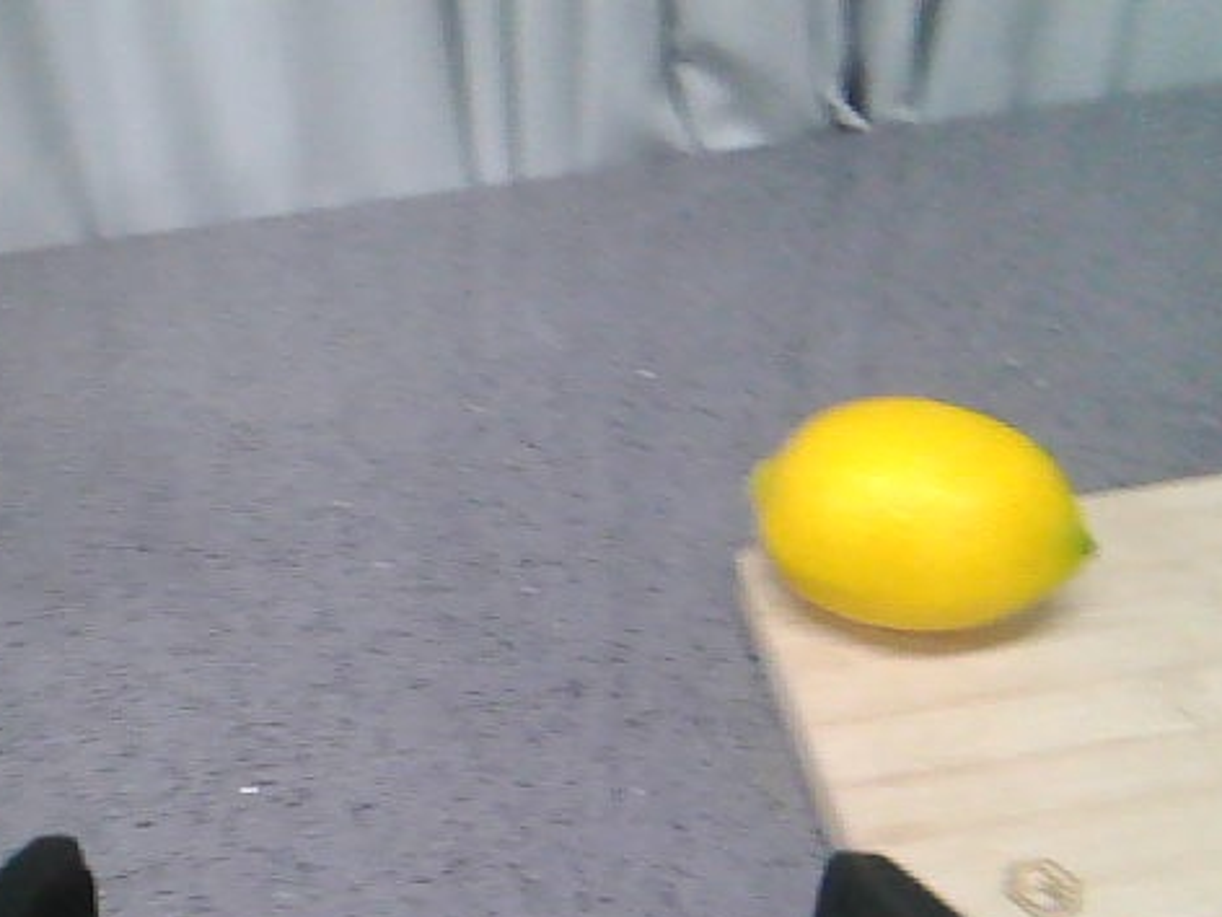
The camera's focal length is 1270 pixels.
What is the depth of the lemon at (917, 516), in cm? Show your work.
Physical span ~ 7.0 cm
Edge pixels: (860, 401), (972, 626)
Span in pixels = sqrt((972 - 860)**2 + (626 - 401)**2) = 251 px
Distance = focal length * physical span / span in pixels = 1270 * 7.0 / 251 = 35.4 cm
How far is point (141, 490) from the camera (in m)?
0.497
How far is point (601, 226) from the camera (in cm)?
61.7
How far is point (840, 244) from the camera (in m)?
0.581
